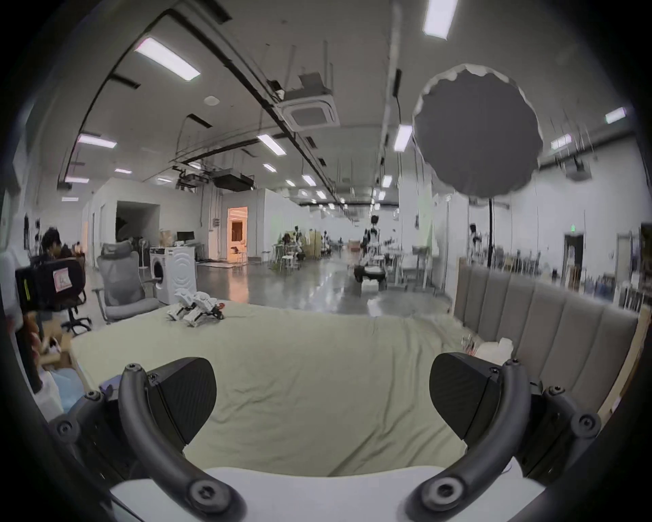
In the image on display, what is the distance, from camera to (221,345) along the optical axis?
737 millimetres

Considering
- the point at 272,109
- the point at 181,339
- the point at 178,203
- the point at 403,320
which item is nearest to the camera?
the point at 181,339

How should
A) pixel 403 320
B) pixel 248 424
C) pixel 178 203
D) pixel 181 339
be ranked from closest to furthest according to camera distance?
1. pixel 248 424
2. pixel 181 339
3. pixel 403 320
4. pixel 178 203

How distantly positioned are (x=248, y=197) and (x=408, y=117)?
6.81 m

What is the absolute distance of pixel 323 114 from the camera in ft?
9.41

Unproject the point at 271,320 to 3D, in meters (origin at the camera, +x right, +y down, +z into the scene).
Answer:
(-0.322, 0.343, 1.066)

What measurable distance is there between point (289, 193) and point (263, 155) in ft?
7.63

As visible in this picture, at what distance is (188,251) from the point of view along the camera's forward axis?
2.48m

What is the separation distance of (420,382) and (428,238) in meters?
3.67

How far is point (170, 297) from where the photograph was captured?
2.15 meters

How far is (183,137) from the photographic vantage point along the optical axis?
533.5 centimetres

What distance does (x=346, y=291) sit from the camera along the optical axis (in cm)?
367.9

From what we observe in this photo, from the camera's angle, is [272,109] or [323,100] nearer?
[323,100]

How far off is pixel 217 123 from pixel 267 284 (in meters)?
6.11

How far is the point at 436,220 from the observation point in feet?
12.21

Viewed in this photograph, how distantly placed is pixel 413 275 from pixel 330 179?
18.934ft

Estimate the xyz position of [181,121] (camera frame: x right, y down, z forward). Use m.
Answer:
(-5.137, -4.976, 4.320)

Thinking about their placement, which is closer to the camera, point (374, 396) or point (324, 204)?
point (374, 396)

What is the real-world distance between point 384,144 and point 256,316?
674.1 cm

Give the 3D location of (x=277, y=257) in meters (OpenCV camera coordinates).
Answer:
(-1.823, -0.154, 7.074)

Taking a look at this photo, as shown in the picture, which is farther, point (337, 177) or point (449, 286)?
point (337, 177)

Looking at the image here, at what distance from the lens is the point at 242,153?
7360mm

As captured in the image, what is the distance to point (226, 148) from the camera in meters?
4.65
